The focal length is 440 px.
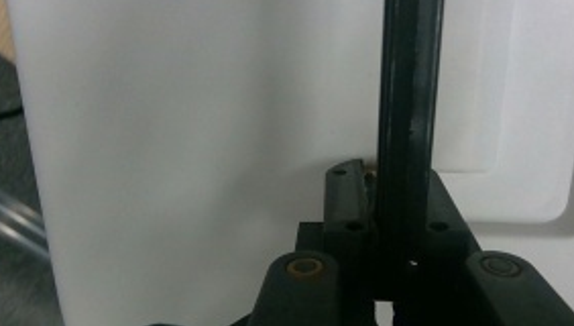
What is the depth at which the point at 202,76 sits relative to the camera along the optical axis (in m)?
0.179

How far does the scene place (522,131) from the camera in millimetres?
172

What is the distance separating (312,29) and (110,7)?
0.076m

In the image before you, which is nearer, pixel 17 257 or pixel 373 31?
pixel 373 31

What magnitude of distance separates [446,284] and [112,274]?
0.164 meters

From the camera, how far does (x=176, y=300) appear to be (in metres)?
0.202

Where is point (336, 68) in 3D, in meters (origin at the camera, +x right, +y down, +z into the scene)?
(0.020, -0.036, 0.172)

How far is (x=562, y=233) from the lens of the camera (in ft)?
0.575

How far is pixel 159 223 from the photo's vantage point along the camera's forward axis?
0.639ft

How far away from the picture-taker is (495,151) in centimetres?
17.6

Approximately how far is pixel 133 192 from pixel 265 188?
0.182 ft

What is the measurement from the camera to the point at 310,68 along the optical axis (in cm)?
17.3

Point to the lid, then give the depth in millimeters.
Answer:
(210,143), 185 millimeters

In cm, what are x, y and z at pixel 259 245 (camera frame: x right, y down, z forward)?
(-1.1, 3.6, 19.2)

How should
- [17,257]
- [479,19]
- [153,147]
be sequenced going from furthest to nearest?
[17,257]
[153,147]
[479,19]

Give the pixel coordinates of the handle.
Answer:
(412, 92)

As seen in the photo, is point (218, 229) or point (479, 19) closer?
point (479, 19)

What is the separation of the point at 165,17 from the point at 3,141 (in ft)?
2.841

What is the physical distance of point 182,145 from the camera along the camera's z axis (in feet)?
0.610
